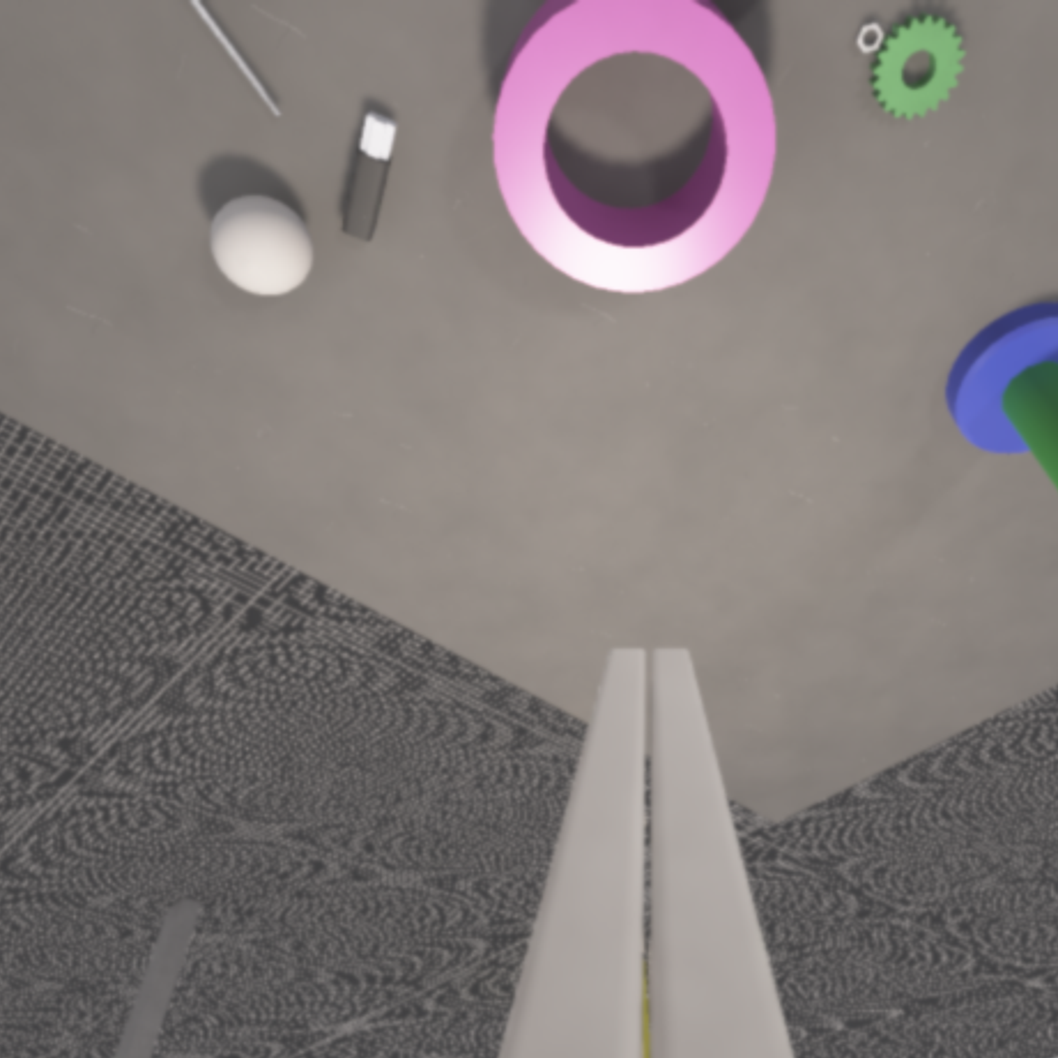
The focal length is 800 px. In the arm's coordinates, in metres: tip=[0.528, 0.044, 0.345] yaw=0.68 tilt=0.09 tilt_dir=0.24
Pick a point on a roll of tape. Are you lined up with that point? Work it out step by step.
Roll of tape: at (672, 221)
Where the gripper would land: (594, 81)
Gap right in the image ≈ 0.034 m
Gap up in the image ≈ -0.050 m
Image right, in the arm's axes = (cos(yaw), sin(yaw)) = (cos(0.68), sin(0.68)) = (0.778, 0.629)
Image up, in the arm's axes = (-sin(yaw), cos(yaw)) = (-0.629, 0.778)
Move = gap right · image right + gap up · image up = 0.034 · (0.778, 0.629) + (-0.050) · (-0.629, 0.778) = (0.058, -0.018) m
Goal = tip + move = (0.528, 0.044) + (0.058, -0.018) = (0.586, 0.026) m
Length of the move = √(0.058² + (-0.018)²) = 0.061 m
Lined up (within 0.02 m)? 0.061 ≥ 0.02, so no
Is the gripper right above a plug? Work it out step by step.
Plug: at (369, 178)
Where the gripper would land: (594, 81)
Gap right in the image ≈ -0.102 m
Gap up in the image ≈ -0.034 m
Image right, in the arm's axes = (cos(yaw), sin(yaw)) = (cos(0.68), sin(0.68)) = (0.778, 0.629)
Image up, in the arm's axes = (-sin(yaw), cos(yaw)) = (-0.629, 0.778)
Move = gap right · image right + gap up · image up = -0.102 · (0.778, 0.629) + (-0.034) · (-0.629, 0.778) = (-0.058, -0.091) m
Goal = tip + move = (0.528, 0.044) + (-0.058, -0.091) = (0.470, -0.047) m
Length of the move = √((-0.058)² + (-0.091)²) = 0.108 m
Lined up (within 0.02 m)? 0.108 ≥ 0.02, so no
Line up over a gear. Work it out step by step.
Gear: at (895, 56)
Where the gripper would land: (594, 81)
Gap right in the image ≈ 0.130 m
Gap up in the image ≈ 0.010 m
Image right, in the arm's axes = (cos(yaw), sin(yaw)) = (cos(0.68), sin(0.68)) = (0.778, 0.629)
Image up, in the arm's axes = (-sin(yaw), cos(yaw)) = (-0.629, 0.778)
Move = gap right · image right + gap up · image up = 0.130 · (0.778, 0.629) + 0.010 · (-0.629, 0.778) = (0.095, 0.090) m
Goal = tip + move = (0.528, 0.044) + (0.095, 0.090) = (0.623, 0.134) m
Length of the move = √(0.095² + 0.090²) = 0.131 m
Already lined up (within 0.02 m)? 0.131 ≥ 0.02, so no
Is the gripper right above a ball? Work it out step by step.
Ball: at (261, 244)
Where the gripper would land: (594, 81)
Gap right in the image ≈ -0.149 m
Gap up in the image ≈ -0.052 m
Image right, in the arm's axes = (cos(yaw), sin(yaw)) = (cos(0.68), sin(0.68)) = (0.778, 0.629)
Image up, in the arm's axes = (-sin(yaw), cos(yaw)) = (-0.629, 0.778)
Move = gap right · image right + gap up · image up = -0.149 · (0.778, 0.629) + (-0.052) · (-0.629, 0.778) = (-0.083, -0.134) m
Goal = tip + move = (0.528, 0.044) + (-0.083, -0.134) = (0.445, -0.090) m
Length of the move = √((-0.083)² + (-0.134)²) = 0.158 m
Lined up (within 0.02 m)? 0.158 ≥ 0.02, so no
